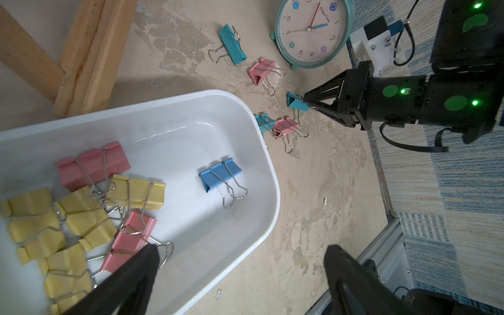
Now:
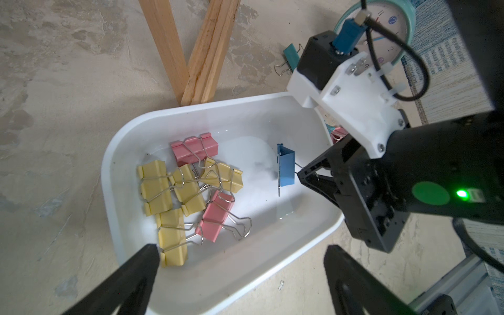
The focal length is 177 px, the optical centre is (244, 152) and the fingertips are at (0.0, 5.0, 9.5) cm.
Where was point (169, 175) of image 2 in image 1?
[55, 206]
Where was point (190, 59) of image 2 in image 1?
[64, 48]
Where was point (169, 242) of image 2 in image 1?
[60, 291]
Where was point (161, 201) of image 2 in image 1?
[40, 245]
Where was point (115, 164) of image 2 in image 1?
out of view
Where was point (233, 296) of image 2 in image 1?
out of view
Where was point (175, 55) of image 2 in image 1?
[17, 47]
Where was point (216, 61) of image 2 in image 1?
[104, 51]
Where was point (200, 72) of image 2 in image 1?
[82, 67]
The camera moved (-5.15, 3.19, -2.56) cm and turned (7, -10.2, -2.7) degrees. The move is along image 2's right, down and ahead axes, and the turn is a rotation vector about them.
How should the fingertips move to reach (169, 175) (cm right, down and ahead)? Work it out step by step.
Same point in image 1: (55, 206)
Lens distortion: small
Corrected for the turn = (55, 206) rotated by (-7, 10.2, 2.7) degrees = (104, 213)
Parallax in x = 104 - 169 = -65 px
Pixels from centre = 104 - 244 = -140 px
Depth = (focal length × move right - pixels from centre × move ahead) / parallax = (177 × (-5.15) - (-140) × (-2.56)) / (-65) = (-911.55 - 358.4) / (-65) = -1269.95 / (-65) = 19.5 cm
Right of the camera = (x - centre x) × depth / focal length = (169 - 244) × 19.5 / 177 = -8.3 cm
Down from the camera = (y - centre y) × depth / focal length = (175 - 152) × 19.5 / 177 = 2.5 cm
Offset = (right, down, depth) - fingertips = (-8.3, 2.5, 19.5) - (0.0, 5.0, 9.5) = (-8.3, -2.5, 10.0) cm
If I closed now, would that point be between the fingertips? no
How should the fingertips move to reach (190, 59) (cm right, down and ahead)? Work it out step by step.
Same point in image 1: (64, 48)
Lens distortion: small
Corrected for the turn = (64, 48) rotated by (-7, 10.2, 2.7) degrees = (130, 81)
Parallax in x = 130 - 190 = -60 px
Pixels from centre = 130 - 244 = -114 px
Depth = (focal length × move right - pixels from centre × move ahead) / parallax = (177 × (-5.15) - (-114) × (-2.56)) / (-60) = (-911.55 - 291.84) / (-60) = -1203.39 / (-60) = 20.1 cm
Right of the camera ≈ -6.0 cm
Down from the camera ≈ -9.8 cm
Offset = (right, down, depth) - fingertips = (-6.0, -9.8, 20.1) - (0.0, 5.0, 9.5) = (-6.0, -14.8, 10.6) cm
If I closed now, would that point be between the fingertips? no
